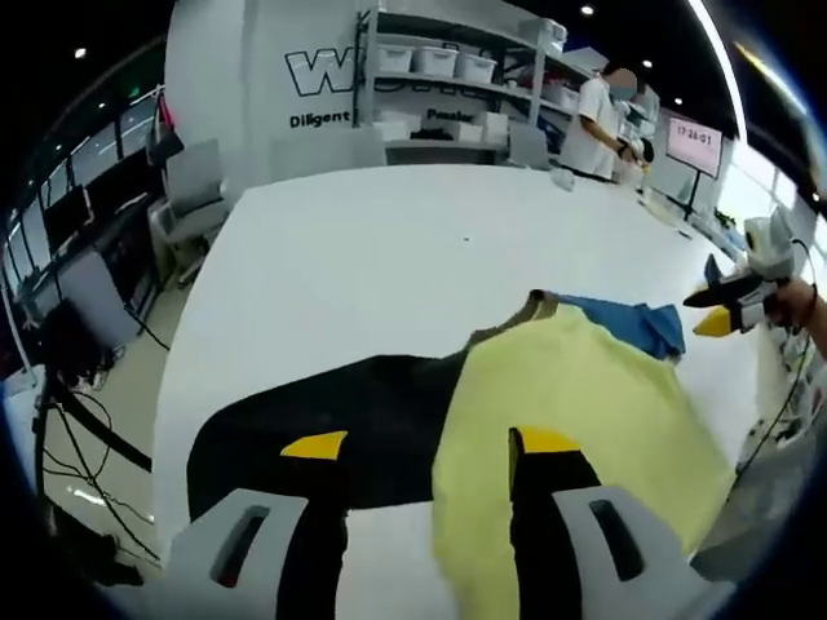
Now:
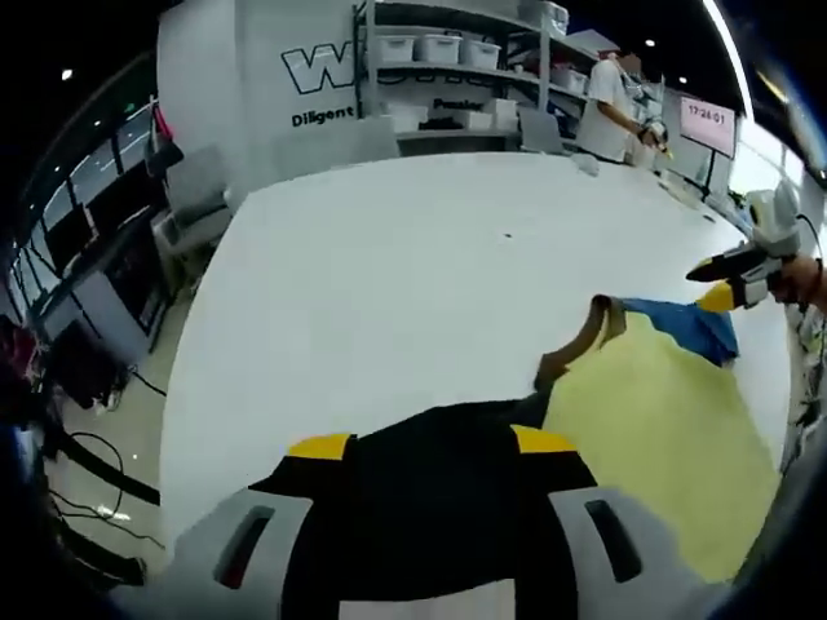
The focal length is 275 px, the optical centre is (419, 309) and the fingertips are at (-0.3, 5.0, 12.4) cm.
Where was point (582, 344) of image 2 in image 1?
[510, 324]
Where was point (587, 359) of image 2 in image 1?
[507, 333]
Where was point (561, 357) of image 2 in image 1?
[490, 332]
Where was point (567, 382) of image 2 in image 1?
[483, 349]
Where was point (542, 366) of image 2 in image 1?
[471, 338]
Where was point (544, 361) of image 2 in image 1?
[474, 334]
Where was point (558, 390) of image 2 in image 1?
[474, 355]
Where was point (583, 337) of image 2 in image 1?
[514, 320]
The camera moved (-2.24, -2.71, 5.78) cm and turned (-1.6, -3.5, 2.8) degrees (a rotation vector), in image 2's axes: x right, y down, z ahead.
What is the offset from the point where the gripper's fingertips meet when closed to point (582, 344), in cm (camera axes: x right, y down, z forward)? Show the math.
In image 1: (510, 324)
Lens distortion: too large to triangulate
Estimated depth ~ 23.3 cm
Right of the camera ~ 15.9 cm
Down from the camera ~ 3.4 cm
From the fingertips = (right, down, depth) - fingertips = (15.9, 3.4, 23.3) - (-0.3, 5.0, 12.4) = (16.2, -1.6, 10.9) cm
Would the fingertips close on that exact spot? no
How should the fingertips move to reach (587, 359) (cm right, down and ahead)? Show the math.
In image 1: (507, 333)
Lens distortion: too large to triangulate
Estimated depth ~ 20.9 cm
Right of the camera ~ 15.0 cm
Down from the camera ~ 4.4 cm
From the fingertips = (right, down, depth) - fingertips = (15.0, 4.4, 20.9) - (-0.3, 5.0, 12.4) = (15.3, -0.6, 8.5) cm
Would the fingertips close on that exact spot? no
